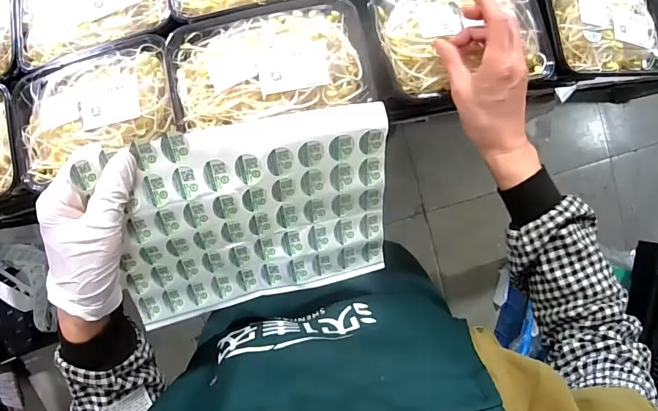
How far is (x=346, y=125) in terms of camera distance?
0.29 m

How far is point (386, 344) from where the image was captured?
31.8cm

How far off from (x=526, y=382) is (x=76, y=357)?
13.74 inches

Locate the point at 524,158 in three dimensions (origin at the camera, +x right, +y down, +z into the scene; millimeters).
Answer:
(171, -42, 371)

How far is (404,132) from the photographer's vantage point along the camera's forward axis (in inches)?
57.06

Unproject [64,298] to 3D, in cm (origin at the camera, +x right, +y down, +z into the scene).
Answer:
(-17.2, 6.0, 25.5)

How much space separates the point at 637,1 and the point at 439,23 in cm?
28.1

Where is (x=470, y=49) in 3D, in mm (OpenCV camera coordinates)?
(135, -150, 401)

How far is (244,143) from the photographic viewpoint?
0.912 feet

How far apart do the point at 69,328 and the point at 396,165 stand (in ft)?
4.29

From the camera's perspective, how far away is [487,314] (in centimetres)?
152.9

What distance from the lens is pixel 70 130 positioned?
38.7cm

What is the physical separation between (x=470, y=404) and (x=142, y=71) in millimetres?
396

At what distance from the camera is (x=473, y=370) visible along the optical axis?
0.29 meters

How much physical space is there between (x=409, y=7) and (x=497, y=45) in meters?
0.11

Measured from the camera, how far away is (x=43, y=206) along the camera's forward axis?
244 mm

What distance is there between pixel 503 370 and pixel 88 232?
1.096 ft

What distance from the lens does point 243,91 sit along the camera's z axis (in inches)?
15.53
